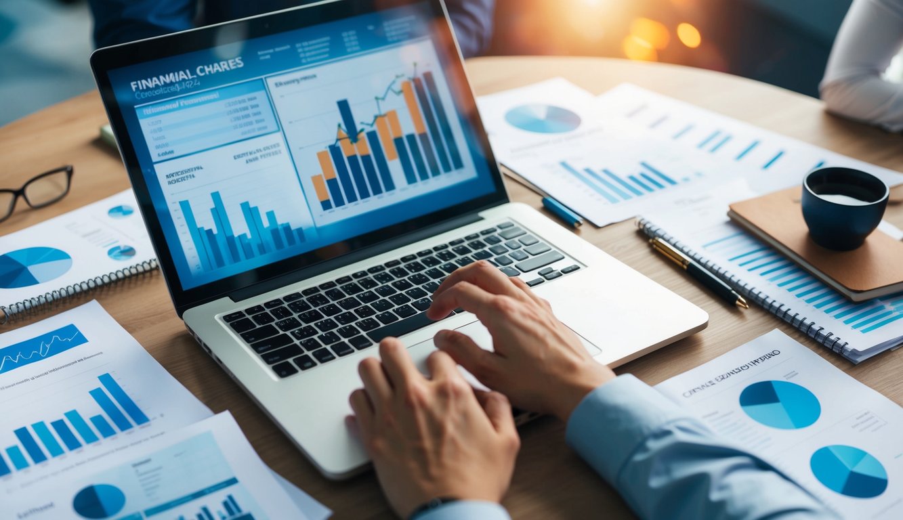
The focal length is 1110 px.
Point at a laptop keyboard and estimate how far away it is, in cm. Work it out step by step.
Location: (382, 298)
Edge pixels: (249, 344), (547, 244)
Size in pixels = √((547 - 249)² + (344 - 244)²) = 314 px
Actual size ≈ 24.0 cm
Distance = focal length × actual size / size in pixels = 1110 × 24.0 / 314 = 84.8 cm
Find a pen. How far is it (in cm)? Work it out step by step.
Location: (699, 273)
Edge pixels: (652, 240), (748, 308)
Size in pixels = √((748 - 652)² + (308 - 240)²) = 118 px
Actual size ≈ 9.6 cm
Distance = focal length × actual size / size in pixels = 1110 × 9.6 / 118 = 90.3 cm
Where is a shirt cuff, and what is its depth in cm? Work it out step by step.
Location: (618, 422)
Edge pixels: (577, 452), (658, 393)
Size in pixels = √((658 - 577)² + (452 - 393)²) = 100 px
Actual size ≈ 6.6 cm
Distance = focal length × actual size / size in pixels = 1110 × 6.6 / 100 = 73.3 cm
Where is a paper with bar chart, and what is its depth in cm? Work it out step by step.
Location: (589, 153)
Edge pixels: (480, 111), (724, 181)
Size in pixels = √((724 - 480)² + (181 - 111)²) = 254 px
Actual size ≈ 25.5 cm
Distance = focal length × actual size / size in pixels = 1110 × 25.5 / 254 = 111.4 cm
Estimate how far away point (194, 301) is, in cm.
85.2
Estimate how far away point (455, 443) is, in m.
0.701
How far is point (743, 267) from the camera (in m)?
0.932
